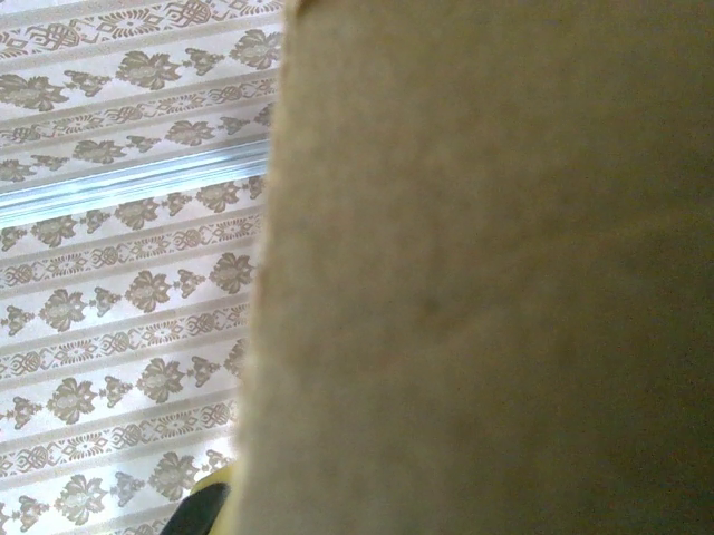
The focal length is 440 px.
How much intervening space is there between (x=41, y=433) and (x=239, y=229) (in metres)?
0.422

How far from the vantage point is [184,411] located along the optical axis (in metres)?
0.656

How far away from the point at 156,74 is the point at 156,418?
484 millimetres

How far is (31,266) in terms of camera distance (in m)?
0.694

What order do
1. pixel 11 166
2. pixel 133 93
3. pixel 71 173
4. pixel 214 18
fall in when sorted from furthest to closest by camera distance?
pixel 71 173, pixel 11 166, pixel 133 93, pixel 214 18

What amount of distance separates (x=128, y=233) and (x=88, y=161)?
0.124 meters

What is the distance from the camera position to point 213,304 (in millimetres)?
691

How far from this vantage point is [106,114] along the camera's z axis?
1.855 feet

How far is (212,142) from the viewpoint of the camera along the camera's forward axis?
2.248 feet

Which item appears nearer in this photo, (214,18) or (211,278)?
(214,18)

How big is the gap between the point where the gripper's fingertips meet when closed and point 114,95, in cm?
59.3

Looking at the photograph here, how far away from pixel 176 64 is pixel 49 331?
1.524ft

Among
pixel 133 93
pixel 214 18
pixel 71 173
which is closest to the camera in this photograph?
pixel 214 18

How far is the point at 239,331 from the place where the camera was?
0.683 m

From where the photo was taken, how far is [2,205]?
686 mm

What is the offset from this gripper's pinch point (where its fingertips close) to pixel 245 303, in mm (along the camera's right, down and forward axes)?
(-183, 23, 599)

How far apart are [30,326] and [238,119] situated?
459mm

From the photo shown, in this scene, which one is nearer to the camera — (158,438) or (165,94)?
(165,94)

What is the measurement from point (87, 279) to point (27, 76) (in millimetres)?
324

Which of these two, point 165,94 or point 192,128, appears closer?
point 165,94

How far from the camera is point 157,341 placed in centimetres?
67.7

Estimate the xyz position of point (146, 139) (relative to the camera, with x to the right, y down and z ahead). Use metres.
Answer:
(-0.316, -0.188, 0.639)

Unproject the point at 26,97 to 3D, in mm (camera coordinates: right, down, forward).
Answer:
(-392, -199, 505)

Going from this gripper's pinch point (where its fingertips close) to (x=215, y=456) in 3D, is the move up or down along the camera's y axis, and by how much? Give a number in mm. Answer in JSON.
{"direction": "down", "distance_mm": 247}

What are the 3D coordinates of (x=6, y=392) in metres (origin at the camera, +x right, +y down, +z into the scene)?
(-0.537, 0.191, 0.653)

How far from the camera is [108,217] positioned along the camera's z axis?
0.714 metres
